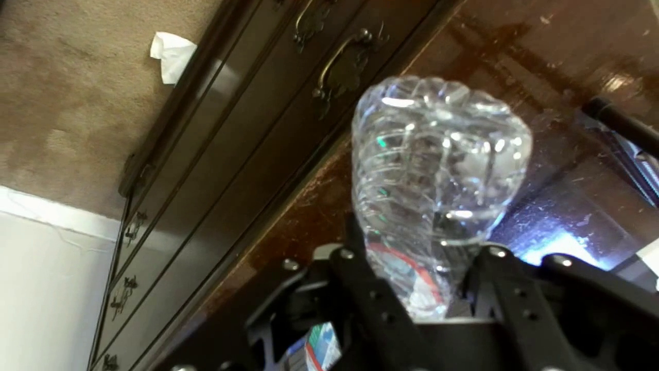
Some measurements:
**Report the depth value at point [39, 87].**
about 92.8 centimeters

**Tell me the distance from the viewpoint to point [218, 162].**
about 52.0 centimeters

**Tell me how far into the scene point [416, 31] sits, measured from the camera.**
about 24.6 centimeters

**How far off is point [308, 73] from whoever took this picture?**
about 39.4 centimeters

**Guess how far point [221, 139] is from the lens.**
about 54.9 centimeters

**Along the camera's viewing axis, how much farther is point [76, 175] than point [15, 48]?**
about 24.1 centimeters

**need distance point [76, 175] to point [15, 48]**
about 37.2 centimeters

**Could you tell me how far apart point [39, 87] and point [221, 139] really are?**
about 69.7 centimeters

